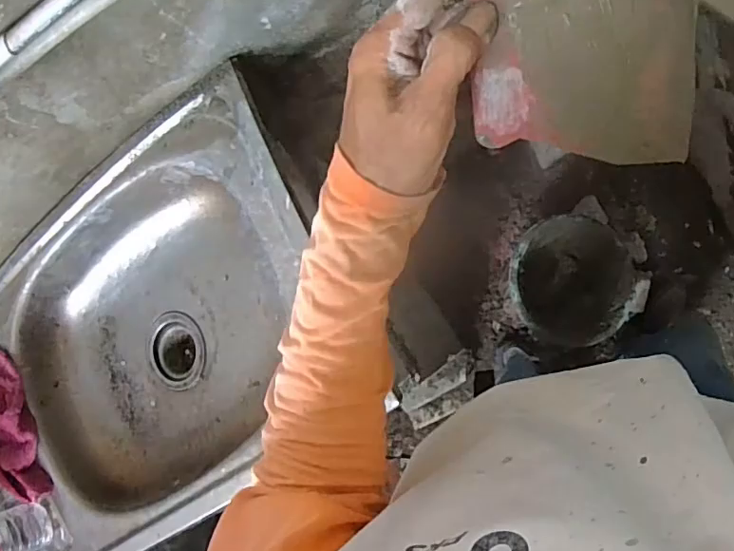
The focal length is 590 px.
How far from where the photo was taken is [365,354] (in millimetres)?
376

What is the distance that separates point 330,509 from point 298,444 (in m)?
0.047

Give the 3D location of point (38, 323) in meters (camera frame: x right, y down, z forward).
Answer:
(-0.516, 0.065, 0.795)

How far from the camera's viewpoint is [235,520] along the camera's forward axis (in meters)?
0.359

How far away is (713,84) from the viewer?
0.932 meters

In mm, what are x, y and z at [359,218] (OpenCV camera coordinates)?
(-5, -31, 327)

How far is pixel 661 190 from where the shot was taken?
130.7 centimetres

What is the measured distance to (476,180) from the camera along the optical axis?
54.37 inches

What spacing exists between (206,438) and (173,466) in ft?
0.238

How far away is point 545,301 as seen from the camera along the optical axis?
4.302ft

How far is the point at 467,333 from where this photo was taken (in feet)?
4.760

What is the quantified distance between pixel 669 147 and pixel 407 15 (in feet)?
0.576

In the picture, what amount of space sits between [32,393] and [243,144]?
1.633 ft

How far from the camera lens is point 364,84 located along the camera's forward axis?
0.299 metres

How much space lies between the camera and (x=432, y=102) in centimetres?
28.2

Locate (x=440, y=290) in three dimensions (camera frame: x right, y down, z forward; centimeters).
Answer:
(18.0, 3.5, 142.9)
